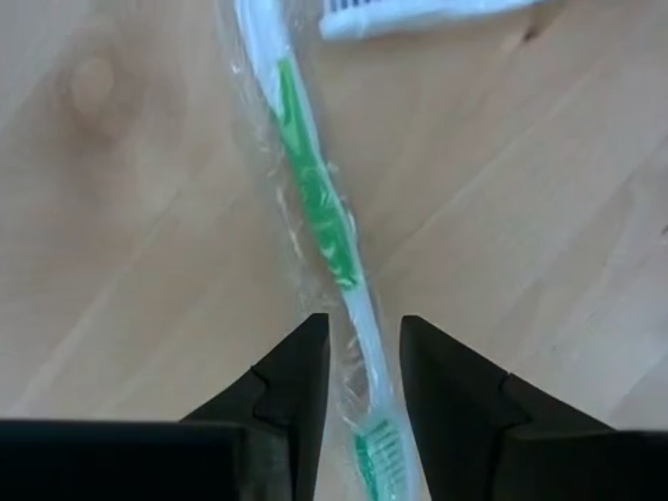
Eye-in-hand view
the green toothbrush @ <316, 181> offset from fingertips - left: 1.2 centimeters / up: 3.2 centimeters / forward: 2.7 centimeters
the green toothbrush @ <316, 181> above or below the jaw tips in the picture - above
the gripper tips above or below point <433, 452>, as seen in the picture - above
